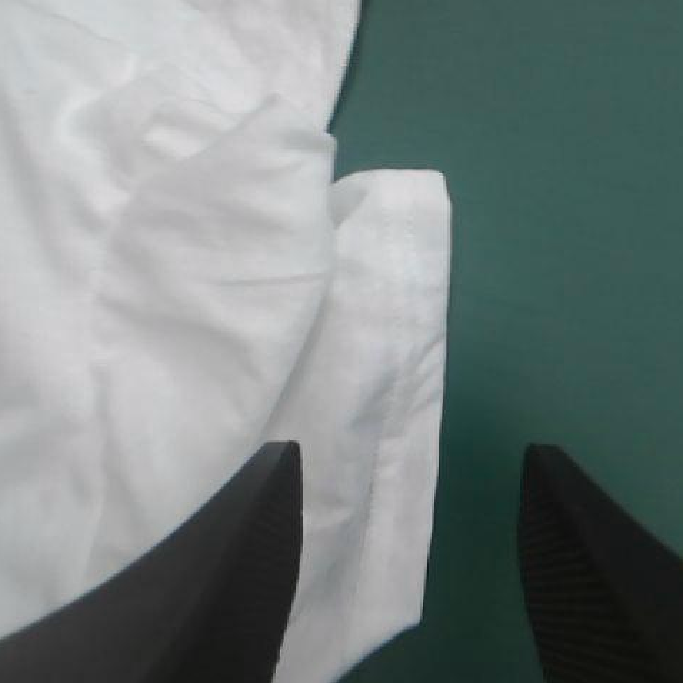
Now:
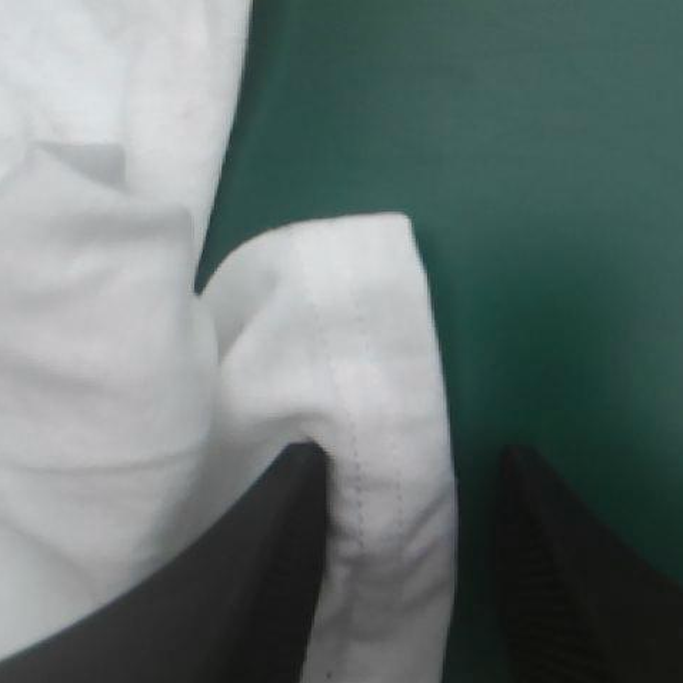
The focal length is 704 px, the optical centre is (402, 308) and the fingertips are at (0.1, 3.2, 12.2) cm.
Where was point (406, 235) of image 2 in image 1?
[441, 182]
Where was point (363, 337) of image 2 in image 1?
[410, 235]
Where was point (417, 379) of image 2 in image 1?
[437, 264]
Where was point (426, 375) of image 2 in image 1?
[442, 262]
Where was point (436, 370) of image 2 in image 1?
[447, 260]
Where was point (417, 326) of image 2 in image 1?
[441, 233]
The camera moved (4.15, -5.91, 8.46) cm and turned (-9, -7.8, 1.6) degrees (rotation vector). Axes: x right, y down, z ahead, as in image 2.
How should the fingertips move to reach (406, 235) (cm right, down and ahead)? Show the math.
In image 1: (441, 182)
Lens distortion: small
Without the rotation = (441, 182) rotated by (9, 7.8, -1.6) degrees = (537, 58)
Parallax in y = 58 - 235 = -177 px
Pixels from centre = 58 - 308 = -250 px
Depth = (focal length · move down - pixels from centre · move ahead) / parallax = (704 · (-5.91) - (-250) · 8.46) / (-177) = (-4160.64 - (-2115)) / (-177) = -2045.64 / (-177) = 11.6 cm
Right of the camera = (x - centre x) · depth / focal length = (406 - 402) · 11.6 / 704 = 0.1 cm
Down from the camera = (y - centre y) · depth / focal length = (235 - 308) · 11.6 / 704 = -1.2 cm
Offset = (right, down, depth) - fingertips = (0.1, -1.2, 11.6) - (0.1, 3.2, 12.2) = (0.0, -4.4, -0.6) cm
Is that point where the fingertips would close? no
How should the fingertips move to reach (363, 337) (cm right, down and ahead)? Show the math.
In image 1: (410, 235)
Lens distortion: small
Without the rotation = (410, 235) rotated by (9, 7.8, -1.6) degrees = (505, 117)
Parallax in y = 117 - 337 = -220 px
Pixels from centre = 117 - 308 = -191 px
Depth = (focal length · move down - pixels from centre · move ahead) / parallax = (704 · (-5.91) - (-191) · 8.46) / (-220) = (-4160.64 - (-1615.86)) / (-220) = -2544.78 / (-220) = 11.6 cm
Right of the camera = (x - centre x) · depth / focal length = (363 - 402) · 11.6 / 704 = -0.6 cm
Down from the camera = (y - centre y) · depth / focal length = (337 - 308) · 11.6 / 704 = 0.5 cm
Offset = (right, down, depth) - fingertips = (-0.6, 0.5, 11.6) - (0.1, 3.2, 12.2) = (-0.7, -2.7, -0.6) cm
Is that point where the fingertips would close? no
